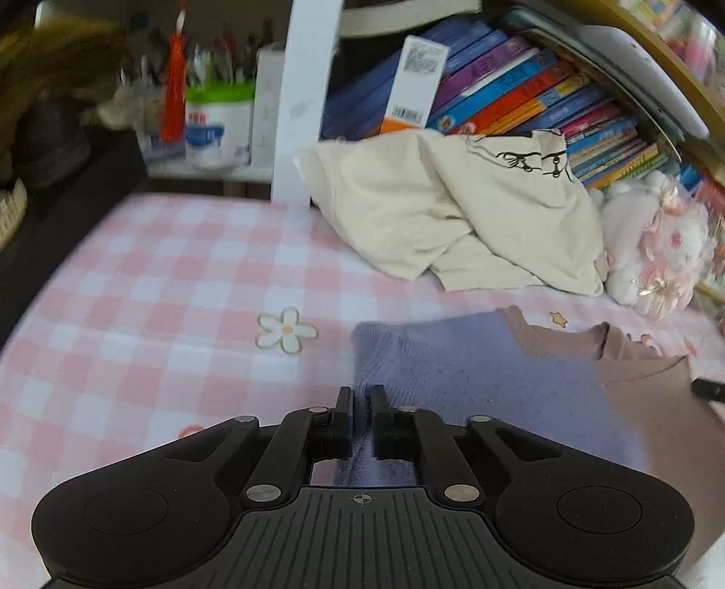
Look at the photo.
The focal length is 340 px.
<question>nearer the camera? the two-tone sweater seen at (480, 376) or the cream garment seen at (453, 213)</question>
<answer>That's the two-tone sweater.</answer>
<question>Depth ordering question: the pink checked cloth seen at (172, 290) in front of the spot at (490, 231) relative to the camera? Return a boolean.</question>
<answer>true</answer>
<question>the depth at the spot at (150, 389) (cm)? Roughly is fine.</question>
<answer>Maybe 16 centimetres.</answer>
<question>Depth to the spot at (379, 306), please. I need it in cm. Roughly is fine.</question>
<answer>About 24 centimetres from the camera.</answer>
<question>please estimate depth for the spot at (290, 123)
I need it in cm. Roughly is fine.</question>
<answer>Around 26 centimetres.</answer>
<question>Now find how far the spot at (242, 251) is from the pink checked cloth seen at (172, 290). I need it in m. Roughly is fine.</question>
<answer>My estimate is 0.07 metres.</answer>
